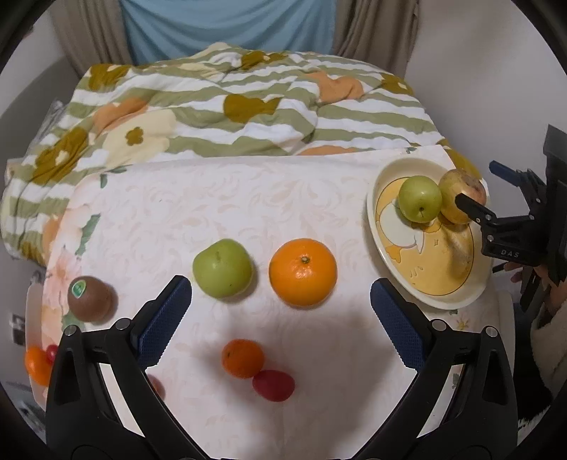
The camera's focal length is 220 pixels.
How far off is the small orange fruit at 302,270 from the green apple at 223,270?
About 6.1 centimetres apart.
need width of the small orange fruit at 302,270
About 5.5 centimetres.
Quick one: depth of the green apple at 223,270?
16.2 centimetres.
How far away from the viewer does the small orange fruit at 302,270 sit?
Maybe 16.1 centimetres.
